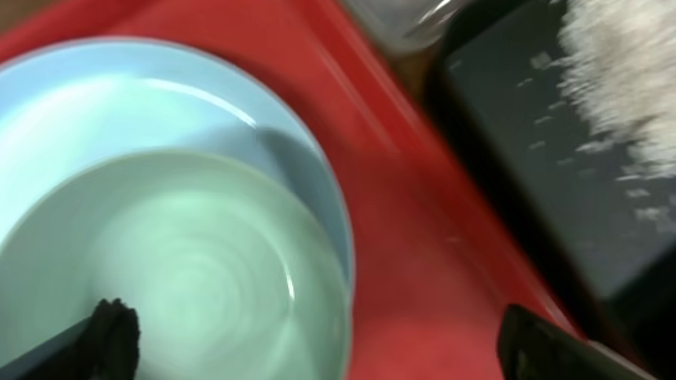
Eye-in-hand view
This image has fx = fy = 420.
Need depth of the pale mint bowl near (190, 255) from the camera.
Approximately 7.1 inches.
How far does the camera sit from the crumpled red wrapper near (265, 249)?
Crumpled red wrapper not visible.
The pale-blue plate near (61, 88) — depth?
Approximately 6.7 inches.
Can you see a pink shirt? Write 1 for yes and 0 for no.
0
